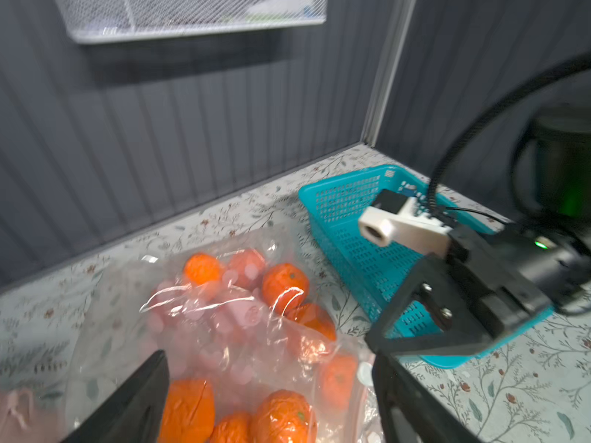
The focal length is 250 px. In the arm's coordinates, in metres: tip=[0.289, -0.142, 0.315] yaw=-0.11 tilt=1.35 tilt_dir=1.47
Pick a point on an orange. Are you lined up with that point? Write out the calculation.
Orange: pixel (284, 422)
Spot straight below the gripper: below the image
Offset right in the image ≈ 0.008 m
Offset up in the image ≈ 0.023 m
Image right, in the arm's axes = (cos(yaw), sin(yaw)) = (cos(-0.11), sin(-0.11)) = (0.994, -0.110)
Image up, in the arm's axes = (-sin(yaw), cos(yaw)) = (0.110, 0.994)
Move = offset right · image right + offset up · image up = 0.008 · (0.994, -0.110) + 0.023 · (0.110, 0.994) = (0.010, 0.022) m
New position = tip + move = (0.289, -0.142) + (0.010, 0.022) = (0.299, -0.120) m
Length of the move = √(0.010² + 0.022²) = 0.024 m
Lined up (within 0.02 m)? 0.024 ≥ 0.02, so no
